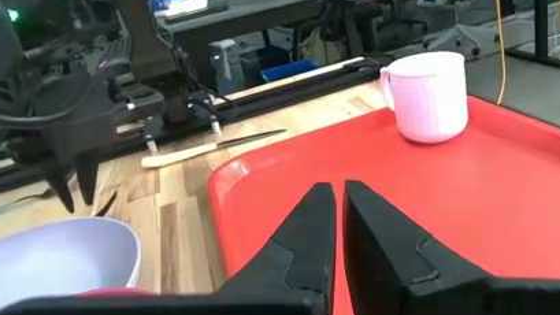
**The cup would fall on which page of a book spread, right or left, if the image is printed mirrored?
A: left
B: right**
A

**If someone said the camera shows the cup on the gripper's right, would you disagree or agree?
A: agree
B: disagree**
A

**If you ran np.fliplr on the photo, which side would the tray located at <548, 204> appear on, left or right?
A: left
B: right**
A

